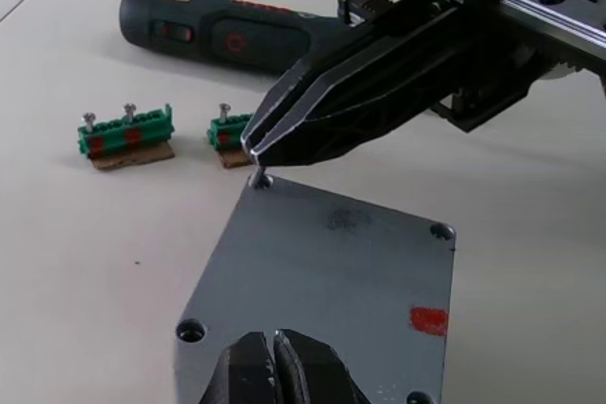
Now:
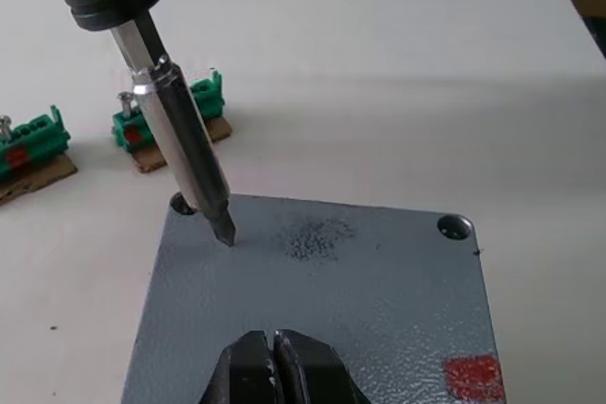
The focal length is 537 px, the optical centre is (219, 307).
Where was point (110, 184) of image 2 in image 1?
[198, 171]
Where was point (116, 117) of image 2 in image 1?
[213, 121]
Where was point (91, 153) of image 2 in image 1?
[187, 145]
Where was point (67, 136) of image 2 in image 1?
[172, 129]
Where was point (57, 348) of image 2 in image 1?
[138, 277]
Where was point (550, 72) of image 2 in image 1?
[572, 154]
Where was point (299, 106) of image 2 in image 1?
hidden
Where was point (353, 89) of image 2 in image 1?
[404, 136]
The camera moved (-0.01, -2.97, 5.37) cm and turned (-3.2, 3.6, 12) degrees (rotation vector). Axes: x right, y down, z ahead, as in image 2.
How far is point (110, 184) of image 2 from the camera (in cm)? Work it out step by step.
In image 1: (198, 171)
Lens distortion: small
Without the rotation = (198, 171) rotated by (3.2, -3.6, -12) degrees = (132, 149)
Parallax in y = 149 − 184 = -35 px
Pixels from centre = 149 − 307 = -158 px
Depth = (focal length × move down − pixels from centre × move ahead) / parallax = (537 × (-2.97) − (-158) × 5.37) / (-35) = (-1594.89 − (-848.46)) / (-35) = -746.43 / (-35) = 21.3 cm
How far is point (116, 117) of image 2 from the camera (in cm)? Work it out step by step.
In image 1: (213, 121)
Lens distortion: small
Without the rotation = (213, 121) rotated by (3.2, -3.6, -12) degrees = (136, 95)
Parallax in y = 95 − 117 = -22 px
Pixels from centre = 95 − 307 = -212 px
Depth = (focal length × move down − pixels from centre × move ahead) / parallax = (537 × (-2.97) − (-212) × 5.37) / (-22) = (-1594.89 − (-1138.44)) / (-22) = -456.45 / (-22) = 20.7 cm
